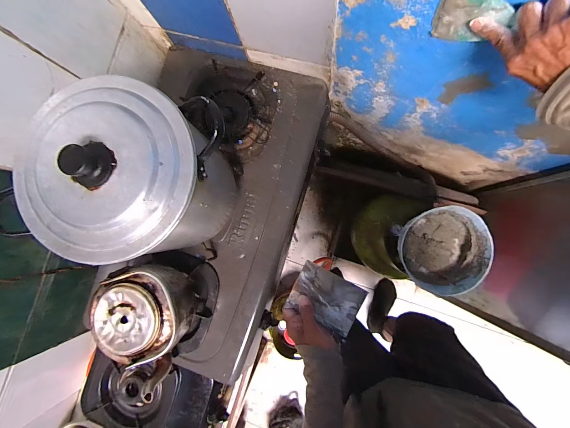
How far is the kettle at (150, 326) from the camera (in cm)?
55.9
